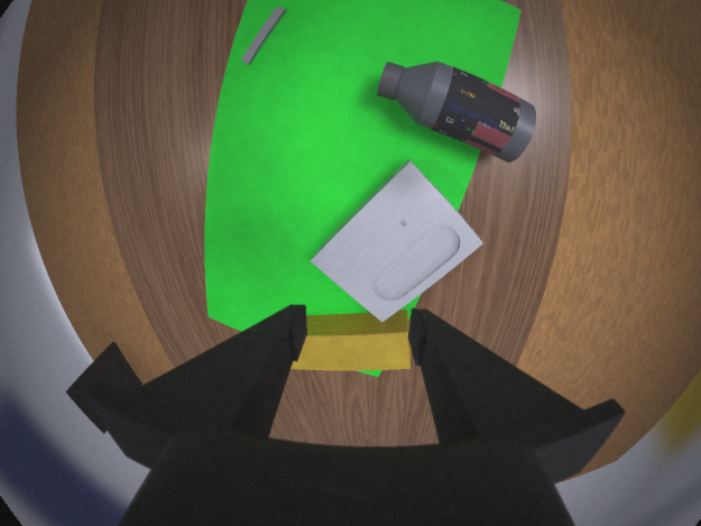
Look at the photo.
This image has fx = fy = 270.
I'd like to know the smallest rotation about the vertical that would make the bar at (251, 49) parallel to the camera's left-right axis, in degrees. 56 degrees.
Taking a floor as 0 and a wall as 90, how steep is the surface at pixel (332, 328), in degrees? 90 degrees.
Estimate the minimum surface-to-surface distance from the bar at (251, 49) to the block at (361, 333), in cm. 28.6 centimetres.
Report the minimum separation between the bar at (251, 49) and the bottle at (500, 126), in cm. 12.3 centimetres.
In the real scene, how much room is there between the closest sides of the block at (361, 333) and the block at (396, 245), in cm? 0.5 centimetres.
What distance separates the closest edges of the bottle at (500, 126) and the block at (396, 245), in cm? 3.0 centimetres.
